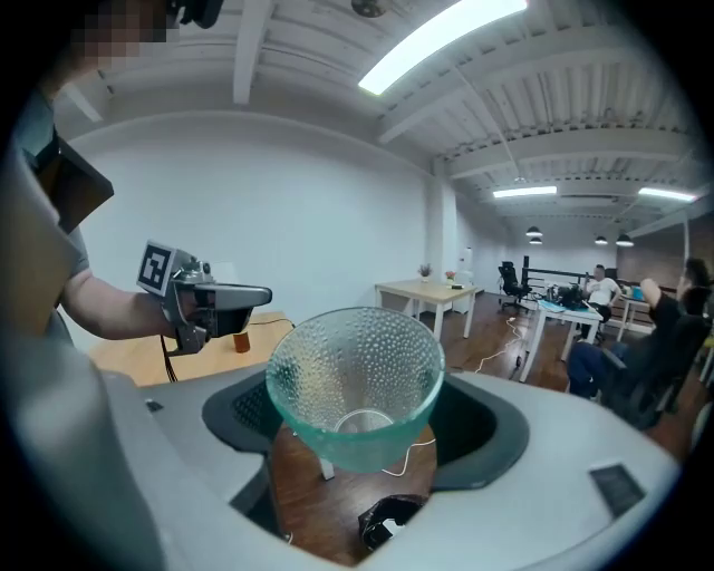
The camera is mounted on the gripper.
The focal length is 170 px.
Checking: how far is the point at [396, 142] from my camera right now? about 190.9 centimeters
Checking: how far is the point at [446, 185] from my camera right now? about 244.1 centimeters
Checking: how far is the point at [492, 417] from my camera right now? about 3.6 centimeters
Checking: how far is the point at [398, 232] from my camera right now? about 226.3 centimeters
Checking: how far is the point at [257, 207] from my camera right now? about 130.2 centimeters
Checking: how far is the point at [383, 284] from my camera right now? about 209.0 centimeters
